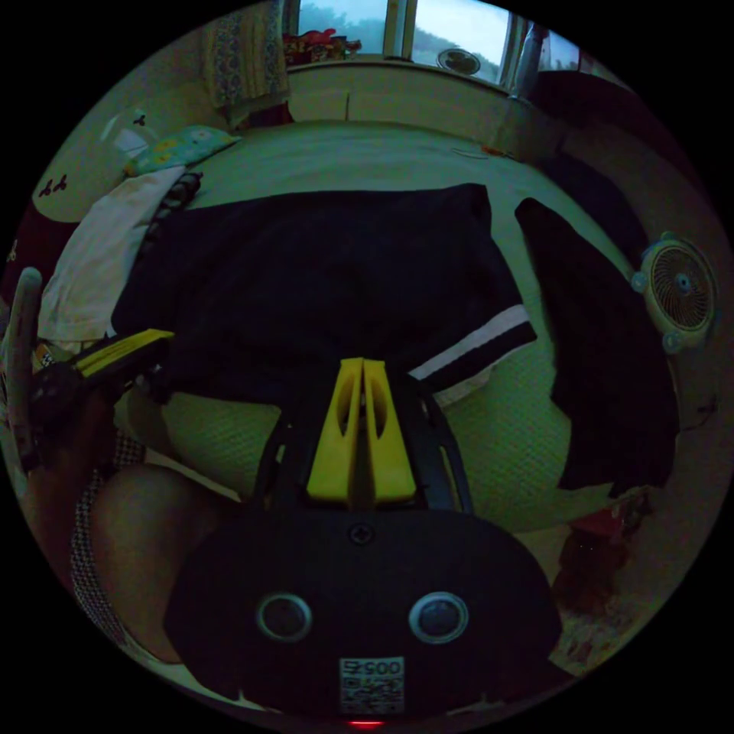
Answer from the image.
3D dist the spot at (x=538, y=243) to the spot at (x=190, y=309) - 47 centimeters.
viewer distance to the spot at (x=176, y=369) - 16 centimeters.
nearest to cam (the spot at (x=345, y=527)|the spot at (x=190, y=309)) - The spot at (x=345, y=527).
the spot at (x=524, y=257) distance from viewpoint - 23 centimeters.
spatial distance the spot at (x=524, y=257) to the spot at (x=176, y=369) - 45 centimeters.
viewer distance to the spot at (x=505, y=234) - 25 centimeters.
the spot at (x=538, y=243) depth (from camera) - 22 centimeters.
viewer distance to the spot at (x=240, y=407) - 16 centimeters.
